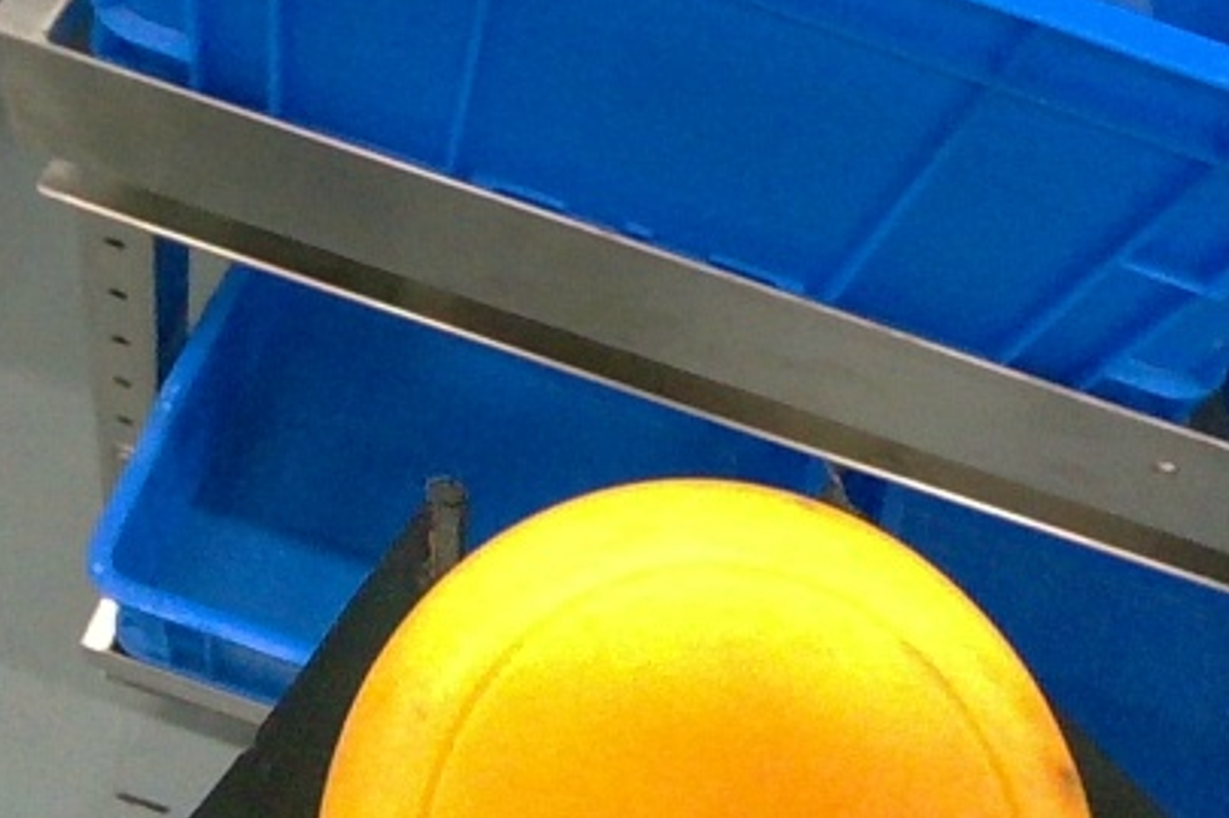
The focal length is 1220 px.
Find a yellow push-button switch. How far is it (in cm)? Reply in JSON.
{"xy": [707, 734], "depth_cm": 6.5}
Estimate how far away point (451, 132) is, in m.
0.39
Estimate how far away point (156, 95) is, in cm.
40.5
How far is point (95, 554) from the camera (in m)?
0.69
